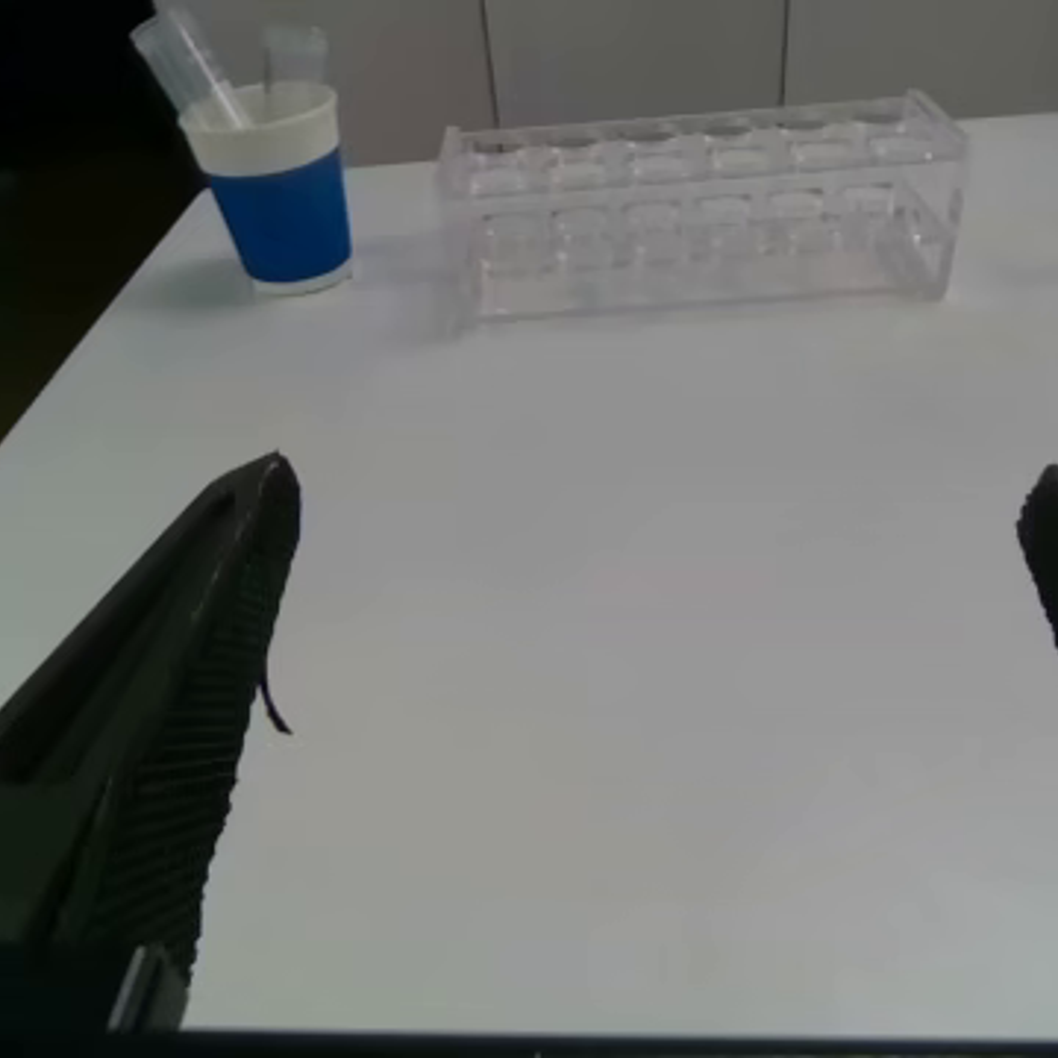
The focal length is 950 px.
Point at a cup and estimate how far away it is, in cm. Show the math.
Pixel: (271, 163)
Edges: (256, 85), (275, 293)
Apparent size = √((275 − 256)² + (293 − 85)²) = 209 px
Actual size ≈ 10.8 cm
Depth = focal length × actual size / apparent size = 950 × 10.8 / 209 = 49.1 cm
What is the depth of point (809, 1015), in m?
0.215
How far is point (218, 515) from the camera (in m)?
0.100
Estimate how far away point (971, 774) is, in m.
0.258
